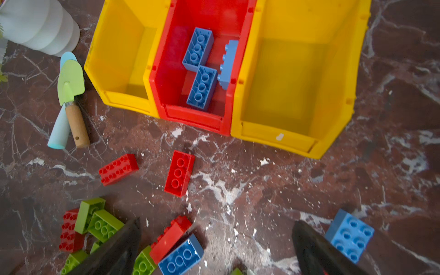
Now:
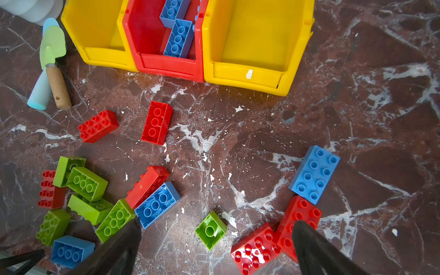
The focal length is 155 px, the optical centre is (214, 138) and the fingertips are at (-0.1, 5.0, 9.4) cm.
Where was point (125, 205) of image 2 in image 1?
[148, 258]
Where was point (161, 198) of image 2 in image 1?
[185, 254]
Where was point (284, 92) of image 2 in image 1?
[316, 157]
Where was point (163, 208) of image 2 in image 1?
[187, 265]
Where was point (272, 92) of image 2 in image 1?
[303, 154]
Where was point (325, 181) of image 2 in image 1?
[358, 254]
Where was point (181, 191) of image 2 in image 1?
[204, 243]
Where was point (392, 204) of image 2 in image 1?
out of view
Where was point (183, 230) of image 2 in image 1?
out of view
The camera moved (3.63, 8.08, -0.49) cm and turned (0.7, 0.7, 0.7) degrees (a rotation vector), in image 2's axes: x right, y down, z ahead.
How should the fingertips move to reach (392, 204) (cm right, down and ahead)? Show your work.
In image 1: out of view, so can't triangulate
Depth ≈ 19.3 cm
Right of the camera ≈ 22.2 cm
Down from the camera ≈ 7.6 cm
Offset = (right, down, depth) - fingertips = (22.2, 7.6, 19.3) - (-0.1, 5.0, 9.4) = (22.3, 2.6, 9.9) cm
Would the fingertips close on that exact spot? no
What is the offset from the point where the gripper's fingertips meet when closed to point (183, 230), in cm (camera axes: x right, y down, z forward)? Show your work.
In image 1: out of view, so can't triangulate
Depth ≈ 24.3 cm
Right of the camera ≈ -4.8 cm
Down from the camera ≈ 13.5 cm
Offset = (right, down, depth) - fingertips = (-4.8, 13.5, 24.3) - (-0.1, 5.0, 9.4) = (-4.7, 8.5, 14.9) cm
Would the fingertips close on that exact spot? no
